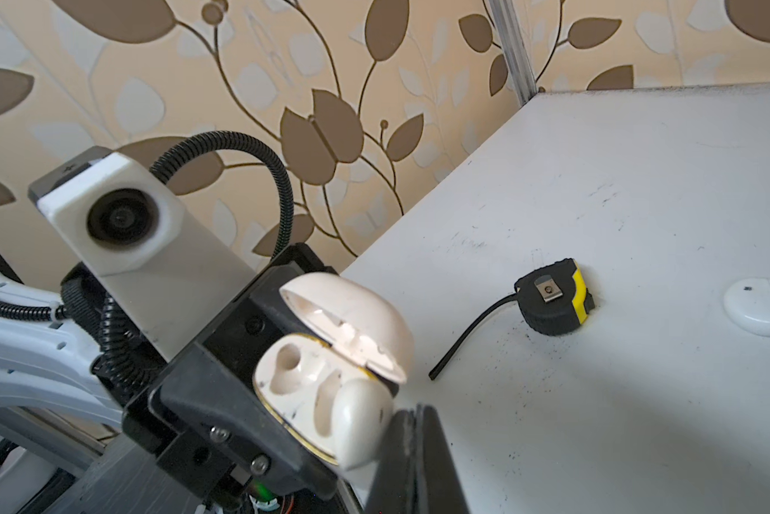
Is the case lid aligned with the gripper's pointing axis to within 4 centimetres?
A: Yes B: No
A
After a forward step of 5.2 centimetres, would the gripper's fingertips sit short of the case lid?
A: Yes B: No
B
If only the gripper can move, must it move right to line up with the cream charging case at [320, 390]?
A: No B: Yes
A
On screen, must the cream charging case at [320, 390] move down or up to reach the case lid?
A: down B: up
B
